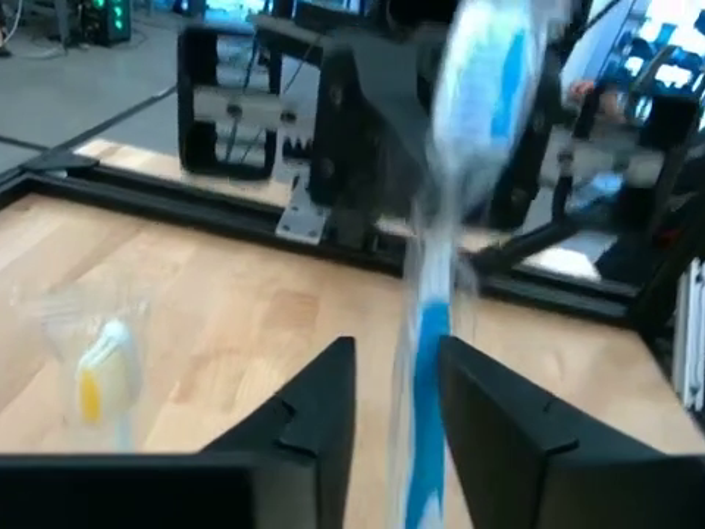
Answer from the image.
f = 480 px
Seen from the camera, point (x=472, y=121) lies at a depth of ten centimetres.
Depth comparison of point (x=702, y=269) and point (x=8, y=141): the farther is point (x=8, y=141).
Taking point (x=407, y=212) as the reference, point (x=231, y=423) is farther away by twenty-three centimetres.
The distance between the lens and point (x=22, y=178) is fifty-one centimetres.
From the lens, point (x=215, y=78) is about seventeen centimetres away.
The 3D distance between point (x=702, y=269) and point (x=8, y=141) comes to two hundred ninety-two centimetres.
